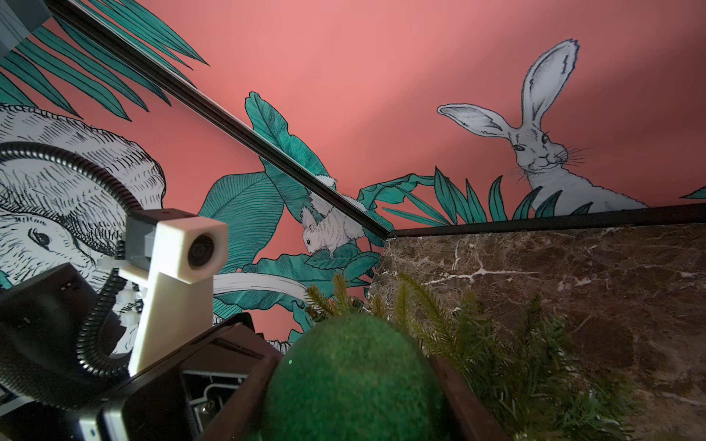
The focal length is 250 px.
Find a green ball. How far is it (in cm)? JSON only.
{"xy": [354, 386], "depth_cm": 6.6}
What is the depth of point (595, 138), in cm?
32.2
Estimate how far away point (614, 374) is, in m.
0.308
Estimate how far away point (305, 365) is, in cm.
7.1
